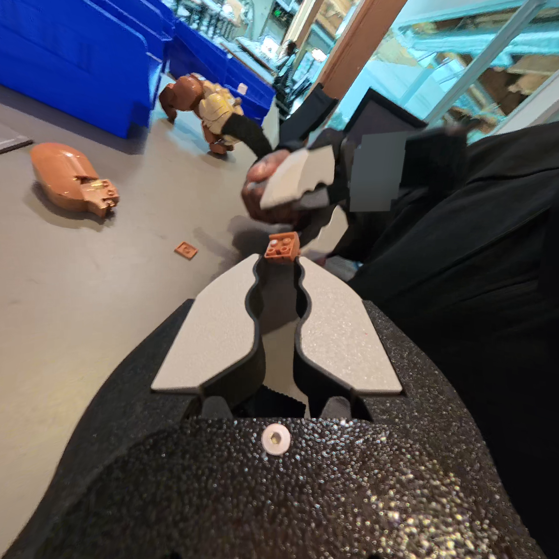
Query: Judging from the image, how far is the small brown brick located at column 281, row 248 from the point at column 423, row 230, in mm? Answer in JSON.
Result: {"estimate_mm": 223}
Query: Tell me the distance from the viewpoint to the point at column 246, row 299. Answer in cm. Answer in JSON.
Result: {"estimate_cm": 9.3}
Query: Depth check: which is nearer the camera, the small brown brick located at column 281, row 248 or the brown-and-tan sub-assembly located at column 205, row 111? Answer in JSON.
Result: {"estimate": "small brown brick"}
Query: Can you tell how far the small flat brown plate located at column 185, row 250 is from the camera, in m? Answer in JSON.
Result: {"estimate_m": 0.219}
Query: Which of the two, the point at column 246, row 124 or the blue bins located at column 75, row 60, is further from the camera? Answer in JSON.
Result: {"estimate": "point at column 246, row 124"}
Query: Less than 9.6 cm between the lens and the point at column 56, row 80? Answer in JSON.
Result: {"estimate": false}
